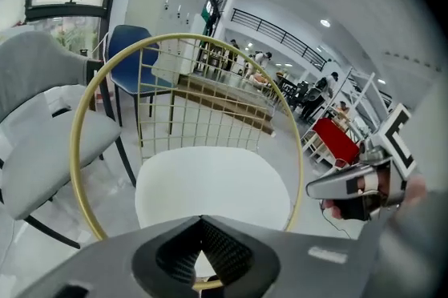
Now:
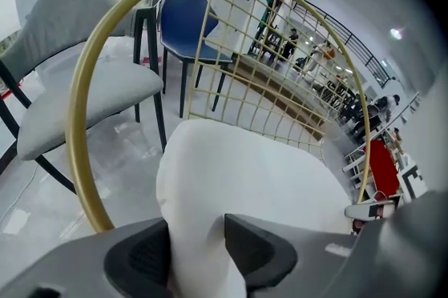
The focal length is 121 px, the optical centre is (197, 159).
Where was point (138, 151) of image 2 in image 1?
[108, 188]
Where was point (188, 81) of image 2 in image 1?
[142, 111]
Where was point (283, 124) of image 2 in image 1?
[234, 129]
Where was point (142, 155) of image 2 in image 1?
[112, 191]
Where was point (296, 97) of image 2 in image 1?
[241, 102]
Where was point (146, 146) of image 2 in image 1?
[114, 181]
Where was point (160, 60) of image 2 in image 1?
[112, 94]
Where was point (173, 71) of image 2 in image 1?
[126, 102]
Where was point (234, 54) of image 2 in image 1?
[181, 76]
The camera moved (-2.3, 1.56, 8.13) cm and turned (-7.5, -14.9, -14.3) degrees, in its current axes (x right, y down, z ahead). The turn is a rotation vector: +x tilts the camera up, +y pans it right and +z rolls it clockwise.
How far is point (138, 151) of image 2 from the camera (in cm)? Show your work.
Same point in image 1: (108, 188)
Lens distortion: too large to triangulate
Estimated depth ≈ 63.5 cm
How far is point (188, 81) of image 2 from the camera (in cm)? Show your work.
Same point in image 1: (142, 111)
Lens distortion: too large to triangulate
Estimated depth ≈ 110.3 cm
